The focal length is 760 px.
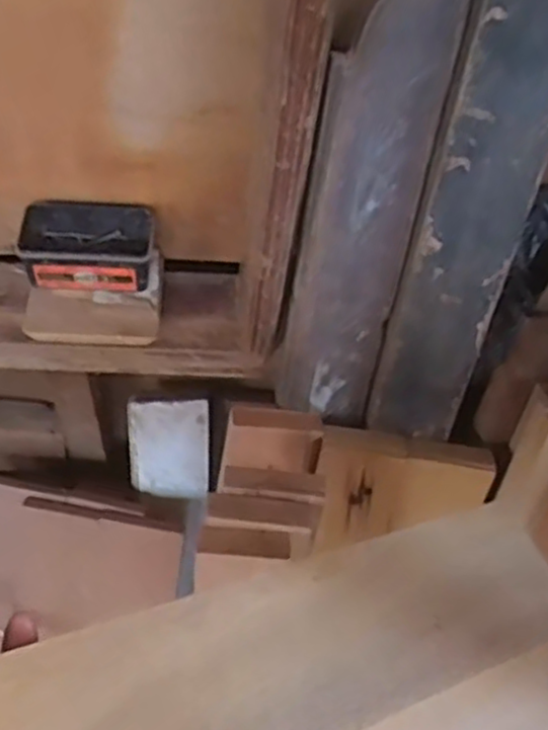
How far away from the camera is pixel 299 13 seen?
0.548m

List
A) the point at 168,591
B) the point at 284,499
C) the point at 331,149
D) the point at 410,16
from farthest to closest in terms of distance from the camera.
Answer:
1. the point at 168,591
2. the point at 284,499
3. the point at 331,149
4. the point at 410,16

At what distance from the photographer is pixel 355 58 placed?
63.8cm

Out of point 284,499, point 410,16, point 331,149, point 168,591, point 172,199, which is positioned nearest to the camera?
point 410,16

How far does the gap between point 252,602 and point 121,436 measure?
0.668 metres

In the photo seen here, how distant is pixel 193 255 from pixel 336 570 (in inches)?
20.14

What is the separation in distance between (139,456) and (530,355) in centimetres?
53.1

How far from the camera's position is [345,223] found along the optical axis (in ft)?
2.419

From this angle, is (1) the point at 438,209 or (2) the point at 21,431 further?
(2) the point at 21,431

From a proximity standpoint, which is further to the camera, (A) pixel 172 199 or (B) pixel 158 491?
(B) pixel 158 491

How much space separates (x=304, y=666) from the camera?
46.3 centimetres

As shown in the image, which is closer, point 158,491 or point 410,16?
point 410,16

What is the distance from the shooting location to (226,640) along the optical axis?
0.453 meters

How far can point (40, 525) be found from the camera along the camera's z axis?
996 millimetres

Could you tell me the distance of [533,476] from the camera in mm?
829

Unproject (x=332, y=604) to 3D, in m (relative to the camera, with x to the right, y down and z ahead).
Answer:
(0.039, 0.158, 0.499)

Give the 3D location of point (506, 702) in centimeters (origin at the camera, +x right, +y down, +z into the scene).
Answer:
(15.4, 22.3, 50.5)

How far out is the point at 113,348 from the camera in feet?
2.779

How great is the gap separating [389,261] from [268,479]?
25.2cm

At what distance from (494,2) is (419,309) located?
29.4 cm

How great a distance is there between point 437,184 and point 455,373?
8.87 inches

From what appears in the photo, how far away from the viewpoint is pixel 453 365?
0.821 metres

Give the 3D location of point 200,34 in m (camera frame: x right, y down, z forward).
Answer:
(-0.067, -0.300, 0.692)
